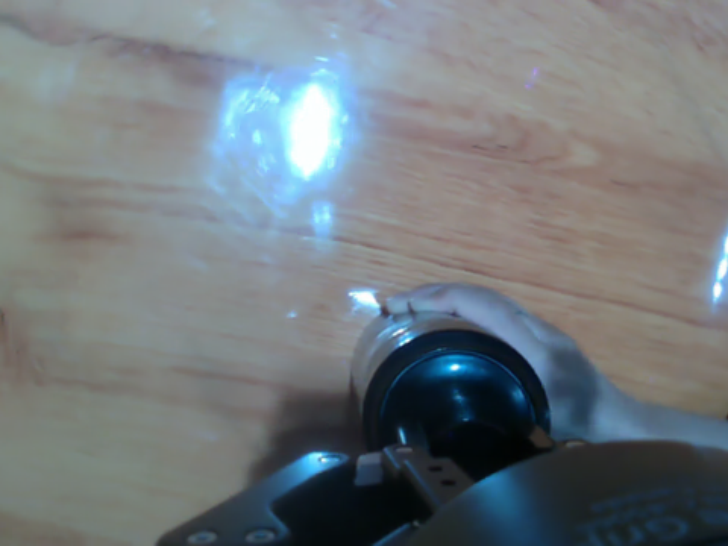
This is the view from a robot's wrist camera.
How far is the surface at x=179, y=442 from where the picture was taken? 339 millimeters
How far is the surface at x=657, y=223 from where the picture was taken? 357 millimeters
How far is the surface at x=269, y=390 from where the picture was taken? 342 millimeters
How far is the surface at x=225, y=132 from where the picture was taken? 335 millimeters
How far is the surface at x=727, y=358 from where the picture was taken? 363 millimeters
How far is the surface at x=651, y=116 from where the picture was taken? 355 millimeters
